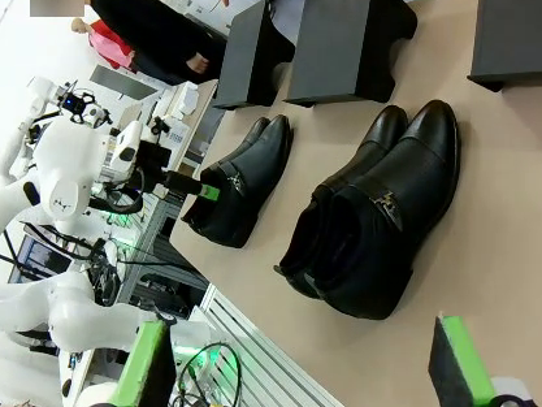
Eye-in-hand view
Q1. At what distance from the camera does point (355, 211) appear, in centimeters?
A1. 48.8 centimeters.

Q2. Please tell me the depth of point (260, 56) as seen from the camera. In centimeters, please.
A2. 100.7 centimeters.

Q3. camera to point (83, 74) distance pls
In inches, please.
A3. 181.2 inches.

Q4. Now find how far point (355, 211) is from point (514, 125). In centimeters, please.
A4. 19.8 centimeters.

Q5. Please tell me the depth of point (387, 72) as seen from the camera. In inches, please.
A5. 26.2 inches.

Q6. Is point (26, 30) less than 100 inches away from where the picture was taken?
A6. No.

